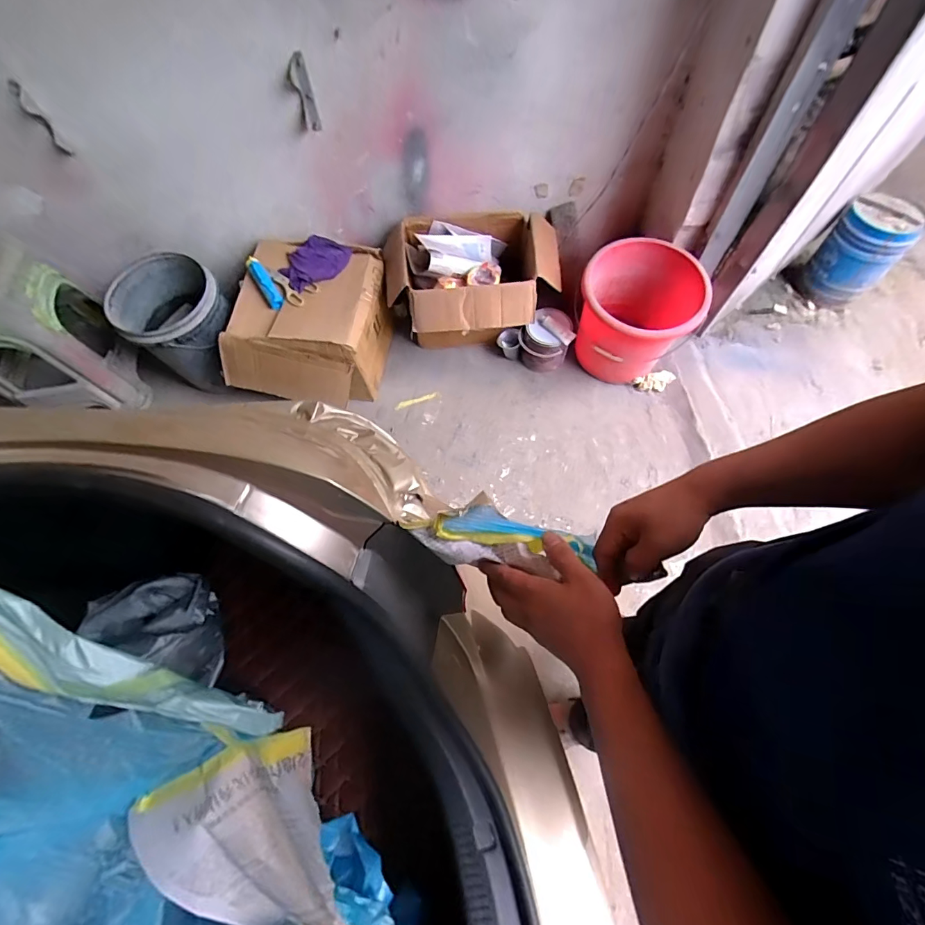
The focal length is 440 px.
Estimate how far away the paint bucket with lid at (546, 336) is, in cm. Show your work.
Endpoints: (546, 308), (546, 371)
Real span: about 21.9 cm
Span in the image = 371 - 308 = 63 px
Depth = focal length * real span / span in the image = 440 * 21.9 / 63 = 153.0 cm
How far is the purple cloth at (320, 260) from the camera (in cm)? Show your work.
Endpoints: (289, 286), (345, 245)
Real span: about 21.9 cm
Span in the image = sqrt((345 - 289)^2 + (286 - 245)^2) = 69 px
Depth = focal length * real span / span in the image = 440 * 21.9 / 69 = 139.7 cm
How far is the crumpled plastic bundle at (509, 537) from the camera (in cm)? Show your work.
Endpoints: (404, 524), (594, 549)
Real span: about 18.4 cm
Span in the image = sqrt((594 - 404)^2 + (549 - 524)^2) = 192 px
Depth = focal length * real span / span in the image = 440 * 18.4 / 192 = 42.2 cm
